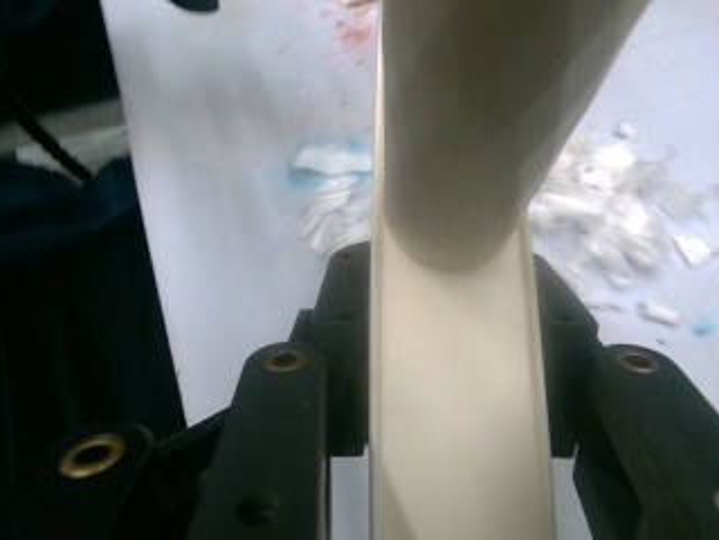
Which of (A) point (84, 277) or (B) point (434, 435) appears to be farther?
(A) point (84, 277)

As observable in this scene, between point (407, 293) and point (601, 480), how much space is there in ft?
0.132

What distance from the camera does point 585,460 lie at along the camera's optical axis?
7.0 centimetres

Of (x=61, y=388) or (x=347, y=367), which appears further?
(x=61, y=388)

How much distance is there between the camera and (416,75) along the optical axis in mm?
61

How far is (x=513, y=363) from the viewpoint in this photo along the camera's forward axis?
0.076 meters

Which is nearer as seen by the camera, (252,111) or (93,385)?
(93,385)

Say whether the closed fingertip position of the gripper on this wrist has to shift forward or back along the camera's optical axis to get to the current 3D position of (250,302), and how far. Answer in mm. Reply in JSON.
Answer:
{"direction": "forward", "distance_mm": 125}

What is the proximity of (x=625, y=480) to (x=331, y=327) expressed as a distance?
48 millimetres

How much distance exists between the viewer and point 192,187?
280mm

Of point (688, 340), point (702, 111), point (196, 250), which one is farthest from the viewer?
point (702, 111)

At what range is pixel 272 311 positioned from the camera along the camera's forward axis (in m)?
0.233

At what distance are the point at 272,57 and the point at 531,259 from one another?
1.022 feet

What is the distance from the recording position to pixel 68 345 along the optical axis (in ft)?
0.913

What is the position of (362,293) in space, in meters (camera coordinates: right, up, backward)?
(0.001, -0.004, -0.090)

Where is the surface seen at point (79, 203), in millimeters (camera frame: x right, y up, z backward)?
(-178, 42, -324)

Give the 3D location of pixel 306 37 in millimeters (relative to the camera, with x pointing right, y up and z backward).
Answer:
(-38, 169, -357)

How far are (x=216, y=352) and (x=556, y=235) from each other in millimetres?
175

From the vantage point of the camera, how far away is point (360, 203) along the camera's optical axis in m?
0.263

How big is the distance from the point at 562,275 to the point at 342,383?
18.6 centimetres

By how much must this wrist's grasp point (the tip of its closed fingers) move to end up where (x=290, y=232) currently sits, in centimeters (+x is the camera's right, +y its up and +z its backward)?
(-5.2, 2.6, -14.7)

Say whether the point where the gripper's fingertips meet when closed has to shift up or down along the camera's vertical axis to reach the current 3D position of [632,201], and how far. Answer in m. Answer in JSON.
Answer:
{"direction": "up", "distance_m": 0.044}

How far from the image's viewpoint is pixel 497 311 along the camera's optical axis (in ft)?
0.265

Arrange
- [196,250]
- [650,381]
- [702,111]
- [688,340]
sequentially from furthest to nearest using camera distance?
[702,111] → [196,250] → [688,340] → [650,381]

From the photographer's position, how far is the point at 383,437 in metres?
0.072

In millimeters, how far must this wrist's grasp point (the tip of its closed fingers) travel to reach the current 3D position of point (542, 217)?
165

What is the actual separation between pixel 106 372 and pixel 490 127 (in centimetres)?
26.7
